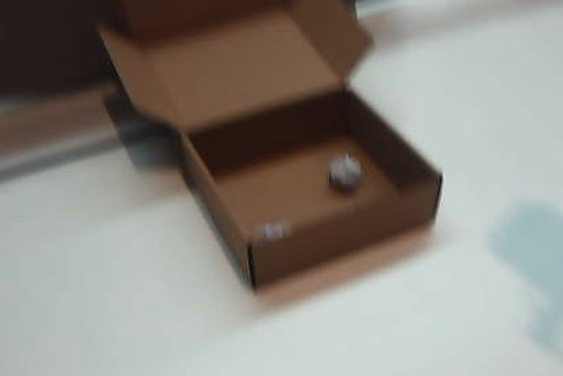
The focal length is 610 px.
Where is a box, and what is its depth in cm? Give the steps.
Pixel: (240, 52)
Endpoints: (182, 152), (358, 60)
Size in pixels = sqrt((358 - 182)^2 + (152 - 60)^2) = 199 px
Real size ≈ 23.3 cm
Distance from the camera = focal length * real size / size in pixels = 610 * 23.3 / 199 = 71.4 cm
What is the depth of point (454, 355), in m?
0.520
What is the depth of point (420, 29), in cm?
91.3
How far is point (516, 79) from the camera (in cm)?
81.5
